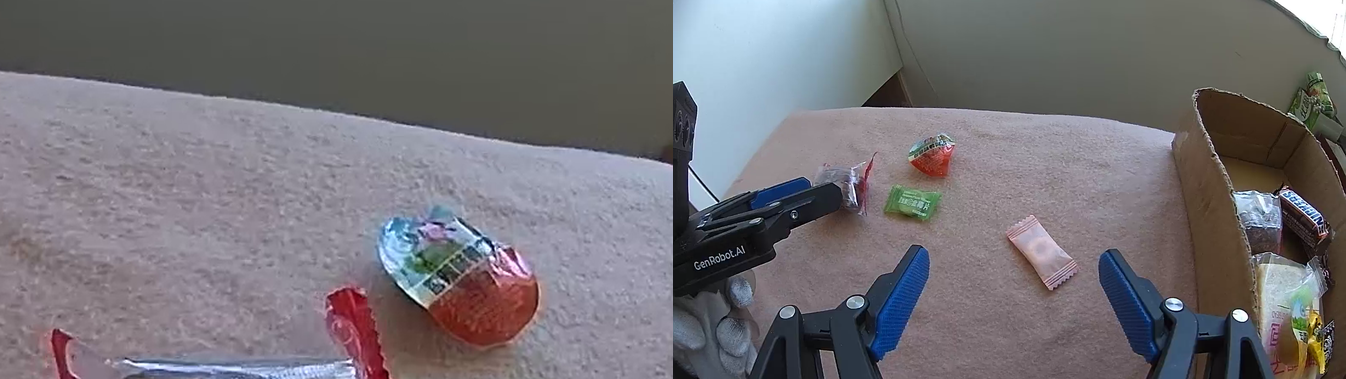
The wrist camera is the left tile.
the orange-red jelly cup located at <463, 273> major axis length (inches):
1.9
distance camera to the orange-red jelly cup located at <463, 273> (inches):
7.5
